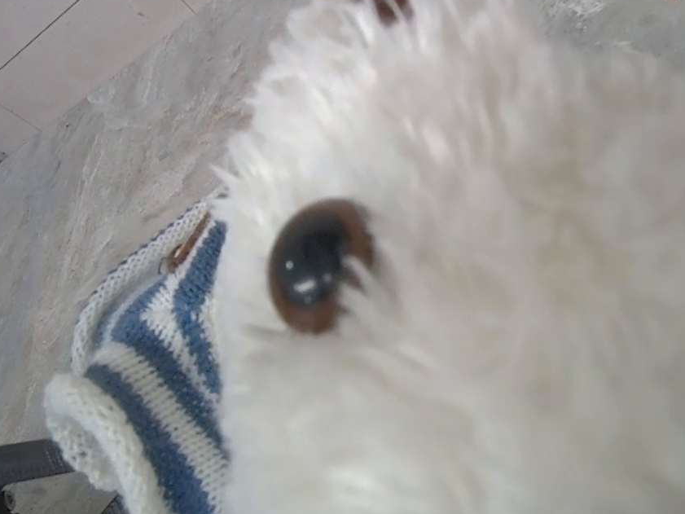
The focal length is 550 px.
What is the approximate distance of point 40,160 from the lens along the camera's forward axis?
0.695 metres

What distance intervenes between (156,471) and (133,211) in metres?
0.390

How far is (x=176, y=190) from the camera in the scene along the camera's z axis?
1.539 ft

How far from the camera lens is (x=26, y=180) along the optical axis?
0.694 metres

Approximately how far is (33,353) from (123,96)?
273 millimetres

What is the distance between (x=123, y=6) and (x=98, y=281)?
326 mm

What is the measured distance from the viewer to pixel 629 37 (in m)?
0.263

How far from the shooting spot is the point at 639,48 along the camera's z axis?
0.257 metres

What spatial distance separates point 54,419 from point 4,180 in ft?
2.268

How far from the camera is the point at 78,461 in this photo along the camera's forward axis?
0.160 m

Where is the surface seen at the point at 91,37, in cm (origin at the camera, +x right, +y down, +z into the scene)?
(-29.5, -24.4, 66.7)

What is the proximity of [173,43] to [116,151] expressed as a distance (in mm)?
127

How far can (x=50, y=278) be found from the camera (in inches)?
21.25

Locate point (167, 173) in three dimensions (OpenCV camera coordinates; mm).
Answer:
(-151, -68, 490)

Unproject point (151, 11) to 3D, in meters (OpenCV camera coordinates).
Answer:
(-0.217, -0.263, 0.639)

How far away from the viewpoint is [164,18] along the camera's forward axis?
2.121ft

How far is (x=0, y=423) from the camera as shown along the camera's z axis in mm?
481
